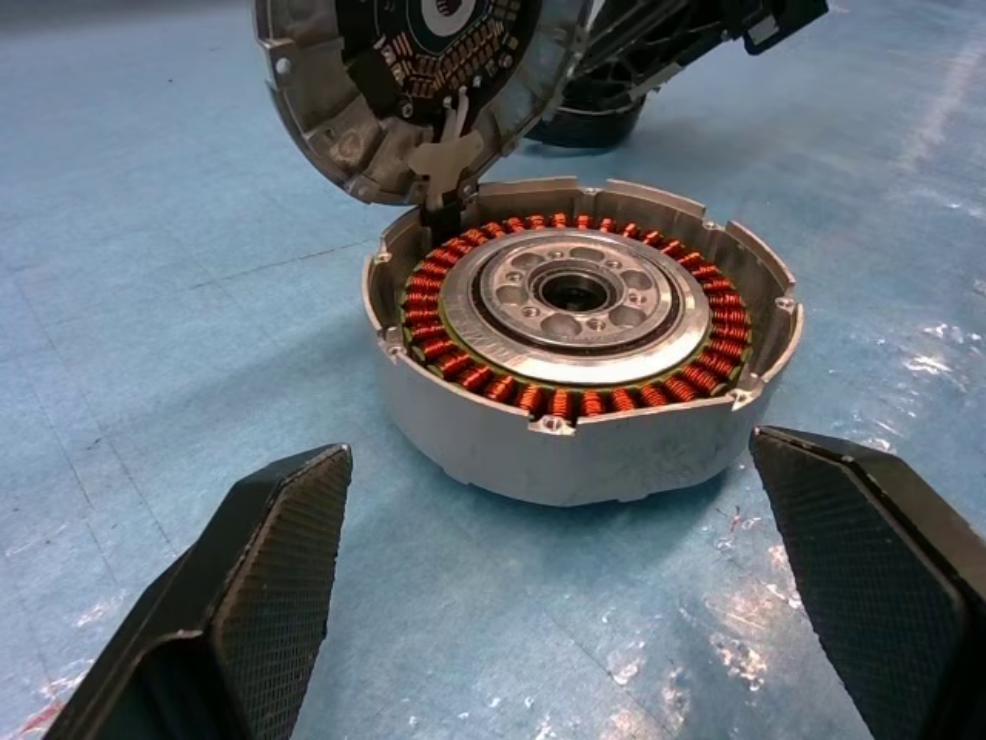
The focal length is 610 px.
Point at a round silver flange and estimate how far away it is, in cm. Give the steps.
Position in the image: (635, 322)
Endpoints: (442, 307), (707, 307)
Size in pixels = 707 − 442 = 265 px
Real size ≈ 5.9 cm
Depth = focal length × real size ÷ size in pixels = 610 × 5.9 ÷ 265 = 13.6 cm
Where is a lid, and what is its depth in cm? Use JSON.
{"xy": [402, 96], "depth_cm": 13.2}
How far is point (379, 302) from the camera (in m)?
0.13
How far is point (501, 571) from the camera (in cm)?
11.6
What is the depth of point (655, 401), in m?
0.12
